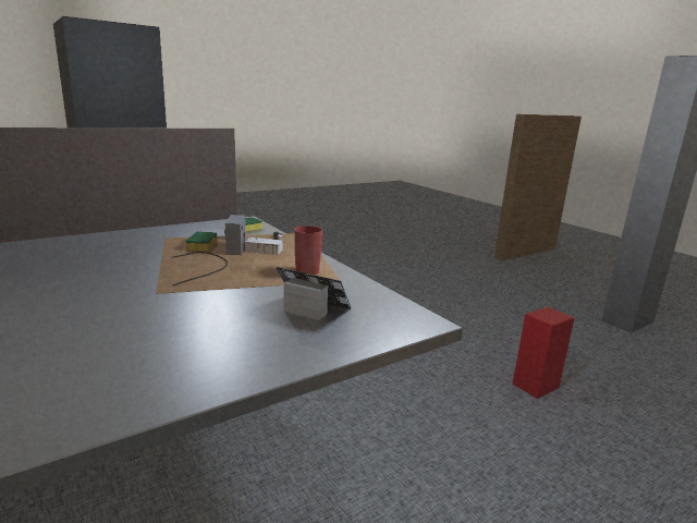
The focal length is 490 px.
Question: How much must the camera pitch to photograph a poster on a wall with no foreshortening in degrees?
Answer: 19 degrees

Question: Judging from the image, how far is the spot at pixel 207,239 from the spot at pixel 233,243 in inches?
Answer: 3.5 inches

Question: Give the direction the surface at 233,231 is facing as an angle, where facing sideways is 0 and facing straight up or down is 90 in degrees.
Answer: 0 degrees

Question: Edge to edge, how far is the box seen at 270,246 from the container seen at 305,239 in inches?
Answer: 4.6 inches

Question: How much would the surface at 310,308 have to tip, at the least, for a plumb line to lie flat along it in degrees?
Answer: 0 degrees

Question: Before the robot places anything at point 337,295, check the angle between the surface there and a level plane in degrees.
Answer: 54 degrees

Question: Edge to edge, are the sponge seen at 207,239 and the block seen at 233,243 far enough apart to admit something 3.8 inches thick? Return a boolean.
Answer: False

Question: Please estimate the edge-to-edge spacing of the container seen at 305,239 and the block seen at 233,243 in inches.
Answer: 7.0 inches

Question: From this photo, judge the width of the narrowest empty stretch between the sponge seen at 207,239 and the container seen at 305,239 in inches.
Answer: 10.5 inches

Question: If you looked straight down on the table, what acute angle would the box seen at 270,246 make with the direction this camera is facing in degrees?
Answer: 83 degrees

